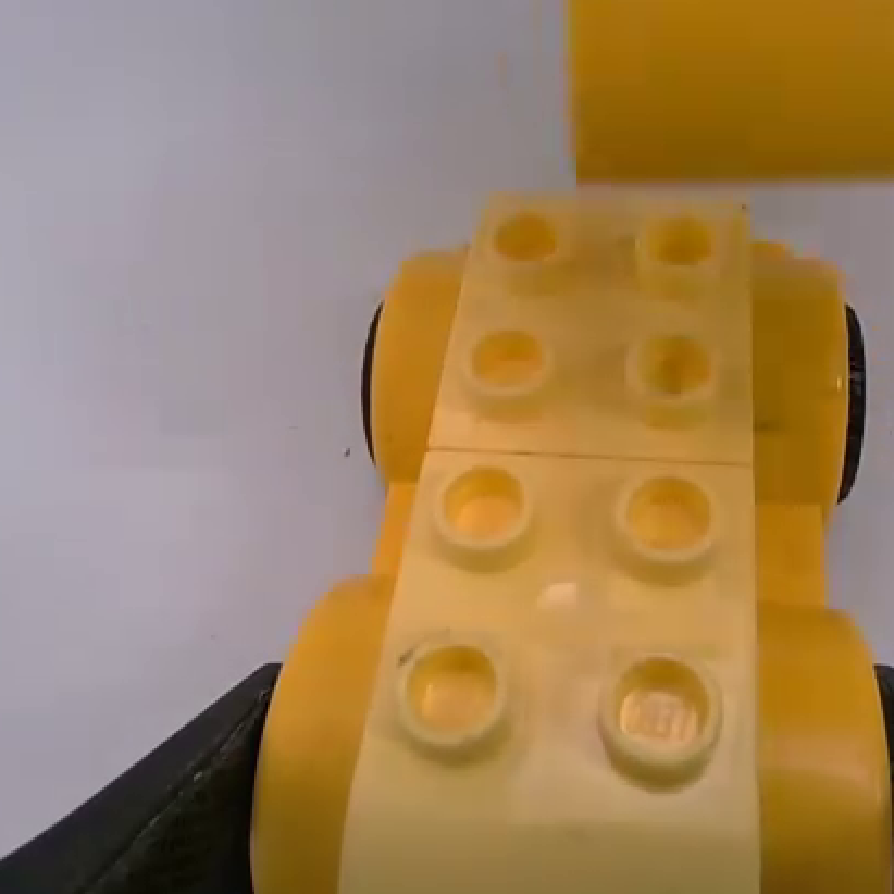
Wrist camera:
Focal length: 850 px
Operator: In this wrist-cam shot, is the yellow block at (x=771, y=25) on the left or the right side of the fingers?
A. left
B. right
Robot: B.
